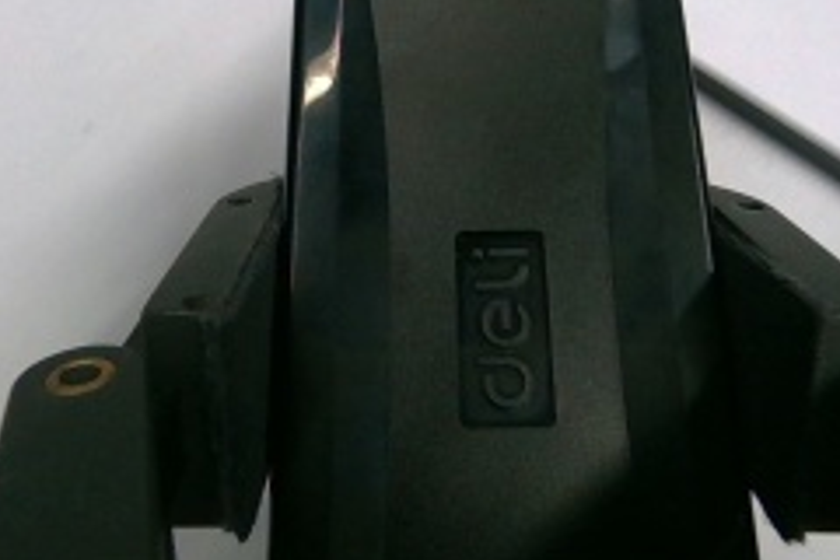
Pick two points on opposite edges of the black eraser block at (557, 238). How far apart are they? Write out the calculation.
True size ~ 4.4 cm
Opposite edges: (288, 238), (708, 238)
Apparent size = 708 - 288 = 420 px
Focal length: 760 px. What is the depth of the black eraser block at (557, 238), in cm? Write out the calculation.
Depth = focal length * true size / apparent size = 760 * 4.4 / 420 = 8.0 cm
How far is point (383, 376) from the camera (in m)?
0.07
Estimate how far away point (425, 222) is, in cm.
8.0
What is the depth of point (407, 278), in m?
0.08
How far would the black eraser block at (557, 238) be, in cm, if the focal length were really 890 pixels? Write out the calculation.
Depth = focal length * true size / apparent size = 890 * 4.4 / 420 = 9.3 cm
